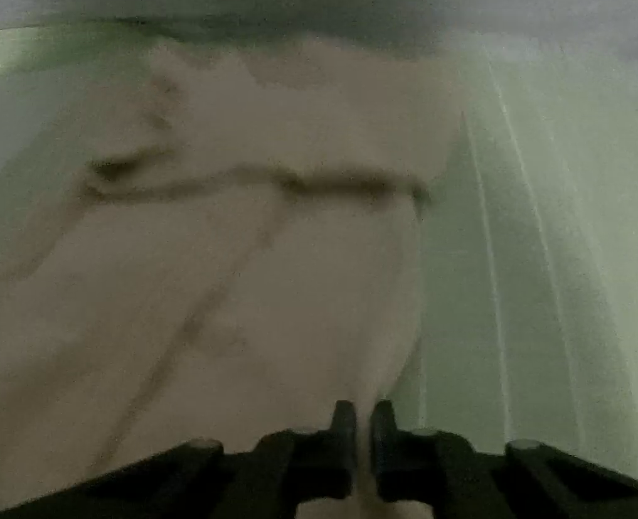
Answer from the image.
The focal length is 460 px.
Let me know the depth of the spot at pixel [565, 177]. Reply in plain English.
The depth is 31.7 cm.
Camera distance of the spot at pixel [465, 127]? Reply in plain English.
The camera is 36.5 cm from the spot at pixel [465, 127].
Is the spot at pixel [537, 138] nearer to the point the photo was taken from than the spot at pixel [245, 240]?
no
